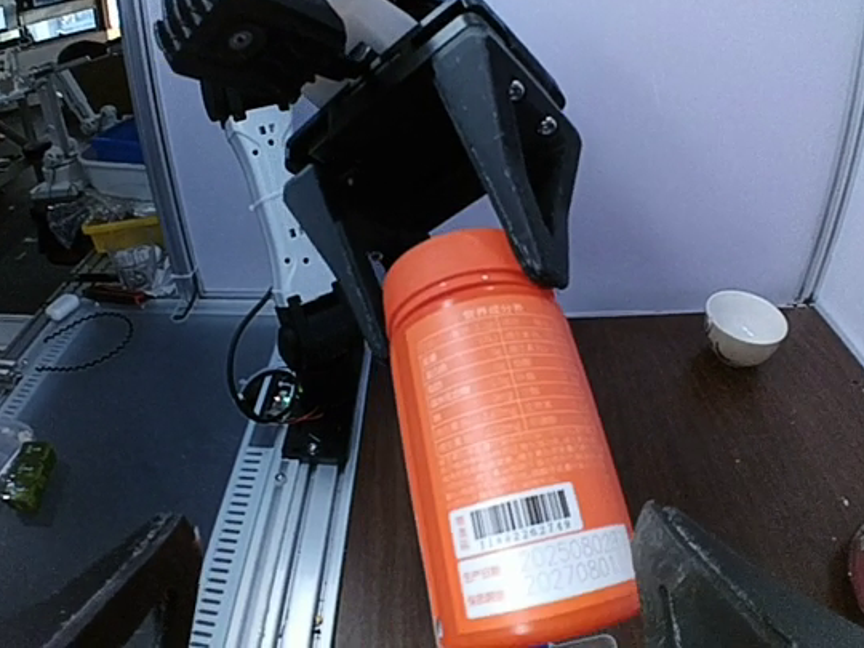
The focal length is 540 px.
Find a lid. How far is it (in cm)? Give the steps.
Location: (466, 252)
Opposite edges: (384, 289), (509, 247)
Size in the image = sqrt((509 - 384)^2 + (289 - 247)^2) = 132 px
Physical size ≈ 3.6 cm
Distance from the camera = focal length * physical size / size in the image = 540 * 3.6 / 132 = 14.7 cm
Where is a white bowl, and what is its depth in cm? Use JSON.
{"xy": [757, 328], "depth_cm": 62.1}
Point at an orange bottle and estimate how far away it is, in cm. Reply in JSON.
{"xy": [516, 488], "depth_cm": 10.4}
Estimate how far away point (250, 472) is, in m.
0.52
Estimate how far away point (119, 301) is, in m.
0.79
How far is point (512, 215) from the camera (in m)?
0.14
